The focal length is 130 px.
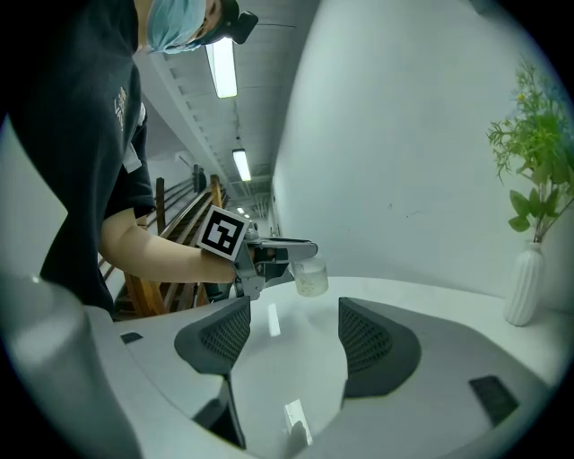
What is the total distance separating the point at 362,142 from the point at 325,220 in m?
0.528

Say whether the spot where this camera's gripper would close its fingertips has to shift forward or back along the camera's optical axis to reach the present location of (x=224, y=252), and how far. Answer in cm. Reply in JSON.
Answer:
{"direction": "forward", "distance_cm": 7.4}

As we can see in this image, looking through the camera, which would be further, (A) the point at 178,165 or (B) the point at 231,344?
(A) the point at 178,165

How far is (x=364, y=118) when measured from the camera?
1.221ft

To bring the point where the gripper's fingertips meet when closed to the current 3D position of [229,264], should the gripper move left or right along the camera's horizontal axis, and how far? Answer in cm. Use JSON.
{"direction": "left", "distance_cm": 8.6}

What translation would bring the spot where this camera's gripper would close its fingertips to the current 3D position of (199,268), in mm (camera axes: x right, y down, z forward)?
(-136, 11, 85)

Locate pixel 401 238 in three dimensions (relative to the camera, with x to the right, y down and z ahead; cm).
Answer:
(34.7, 3.0, 34.3)

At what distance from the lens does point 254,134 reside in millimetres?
2007

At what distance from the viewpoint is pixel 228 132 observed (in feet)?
5.974

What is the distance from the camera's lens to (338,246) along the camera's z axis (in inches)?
29.11

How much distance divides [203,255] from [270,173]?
3.593m

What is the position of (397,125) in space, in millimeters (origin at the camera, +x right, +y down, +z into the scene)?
(314, -296, 265)

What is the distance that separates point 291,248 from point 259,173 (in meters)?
3.603

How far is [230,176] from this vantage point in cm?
336.9

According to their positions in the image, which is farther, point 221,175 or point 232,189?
point 232,189

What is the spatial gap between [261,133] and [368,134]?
2.227 metres

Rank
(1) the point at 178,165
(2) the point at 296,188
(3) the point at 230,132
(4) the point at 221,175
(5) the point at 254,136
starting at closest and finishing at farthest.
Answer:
(2) the point at 296,188, (3) the point at 230,132, (5) the point at 254,136, (4) the point at 221,175, (1) the point at 178,165

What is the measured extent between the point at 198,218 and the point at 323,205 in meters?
1.802

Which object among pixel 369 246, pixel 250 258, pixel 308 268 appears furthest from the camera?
pixel 369 246

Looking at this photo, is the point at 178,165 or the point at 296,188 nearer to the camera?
the point at 296,188

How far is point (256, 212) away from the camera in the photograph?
14.786 ft

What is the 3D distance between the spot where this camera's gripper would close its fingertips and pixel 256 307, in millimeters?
352

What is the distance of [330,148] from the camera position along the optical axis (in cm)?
64.4

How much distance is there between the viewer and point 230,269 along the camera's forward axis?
20.2 centimetres

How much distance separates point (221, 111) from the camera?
1.380 meters

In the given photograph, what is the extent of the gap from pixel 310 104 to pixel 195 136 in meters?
1.725

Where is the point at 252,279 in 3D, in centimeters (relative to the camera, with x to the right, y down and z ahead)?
(-5.9, 8.3, 21.1)
